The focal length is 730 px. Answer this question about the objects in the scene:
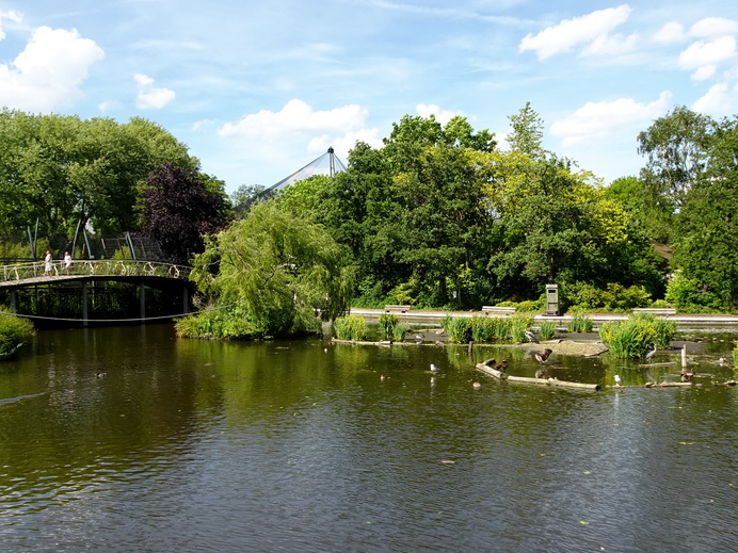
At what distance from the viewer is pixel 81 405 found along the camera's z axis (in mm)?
19237

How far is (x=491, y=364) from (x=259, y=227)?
49.9 ft

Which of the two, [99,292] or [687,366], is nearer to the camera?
[687,366]

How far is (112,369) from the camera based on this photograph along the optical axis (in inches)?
1016

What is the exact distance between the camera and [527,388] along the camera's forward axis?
20.3 m

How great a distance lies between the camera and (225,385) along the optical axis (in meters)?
22.3

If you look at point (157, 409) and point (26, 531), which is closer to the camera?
point (26, 531)

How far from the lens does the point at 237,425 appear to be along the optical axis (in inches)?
661

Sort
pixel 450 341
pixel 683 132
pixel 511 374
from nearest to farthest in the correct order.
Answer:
pixel 511 374 < pixel 450 341 < pixel 683 132

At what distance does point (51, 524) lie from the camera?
1059 centimetres

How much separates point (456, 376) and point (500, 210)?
32.7 m

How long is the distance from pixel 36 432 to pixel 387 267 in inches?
1583

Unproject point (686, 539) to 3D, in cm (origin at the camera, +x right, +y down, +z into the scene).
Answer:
(421, 349, 925)

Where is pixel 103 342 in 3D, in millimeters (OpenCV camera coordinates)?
(-12192, 3095, 34341)

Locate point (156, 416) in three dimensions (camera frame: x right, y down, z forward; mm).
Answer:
(-5186, 3433, 18002)

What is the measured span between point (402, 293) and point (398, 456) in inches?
1576

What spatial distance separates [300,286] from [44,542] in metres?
24.9

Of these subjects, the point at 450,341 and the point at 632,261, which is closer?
the point at 450,341

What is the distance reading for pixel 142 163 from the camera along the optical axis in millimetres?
55485

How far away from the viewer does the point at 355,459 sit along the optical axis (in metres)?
13.6

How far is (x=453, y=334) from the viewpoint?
30.8 metres

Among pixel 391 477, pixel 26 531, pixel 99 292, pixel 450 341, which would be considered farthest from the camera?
pixel 99 292

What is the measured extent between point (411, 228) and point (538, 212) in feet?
29.8
